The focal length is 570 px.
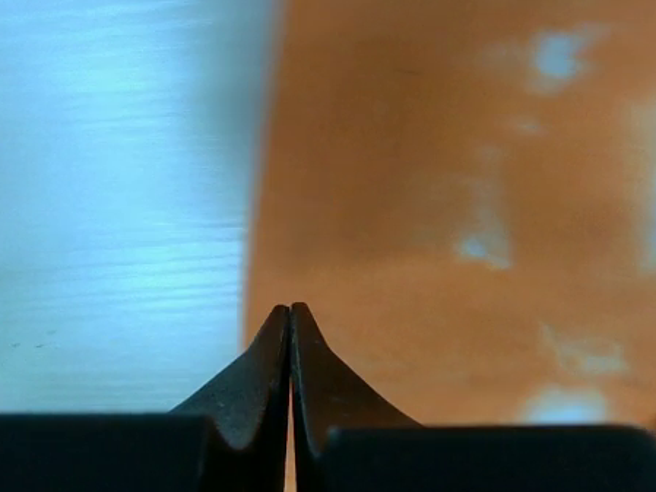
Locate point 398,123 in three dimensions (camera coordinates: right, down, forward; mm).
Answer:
(17, -30, 141)

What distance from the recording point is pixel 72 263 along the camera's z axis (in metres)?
0.156

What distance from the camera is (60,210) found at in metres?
0.145

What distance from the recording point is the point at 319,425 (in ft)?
0.243

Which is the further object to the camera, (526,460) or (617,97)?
(617,97)

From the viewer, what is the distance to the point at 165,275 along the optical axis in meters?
0.162

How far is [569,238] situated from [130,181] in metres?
0.124

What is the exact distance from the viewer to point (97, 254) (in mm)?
155

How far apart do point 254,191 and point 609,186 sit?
0.317ft

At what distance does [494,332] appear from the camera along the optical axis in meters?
0.191

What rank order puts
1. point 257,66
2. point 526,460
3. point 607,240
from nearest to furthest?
1. point 526,460
2. point 257,66
3. point 607,240

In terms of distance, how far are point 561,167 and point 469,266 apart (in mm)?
38

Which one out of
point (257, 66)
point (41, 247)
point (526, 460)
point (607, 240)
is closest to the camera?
point (526, 460)

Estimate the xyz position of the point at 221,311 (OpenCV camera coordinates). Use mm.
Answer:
(-33, 20, 173)

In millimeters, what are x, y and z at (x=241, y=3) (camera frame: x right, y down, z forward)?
(-18, -51, 120)

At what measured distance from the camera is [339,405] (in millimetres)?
83

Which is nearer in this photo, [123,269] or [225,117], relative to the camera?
[225,117]

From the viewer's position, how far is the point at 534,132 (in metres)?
0.148

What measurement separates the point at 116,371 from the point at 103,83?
0.098 m

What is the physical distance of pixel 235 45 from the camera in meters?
0.125

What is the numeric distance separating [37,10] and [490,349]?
0.164 metres

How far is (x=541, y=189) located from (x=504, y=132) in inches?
0.86
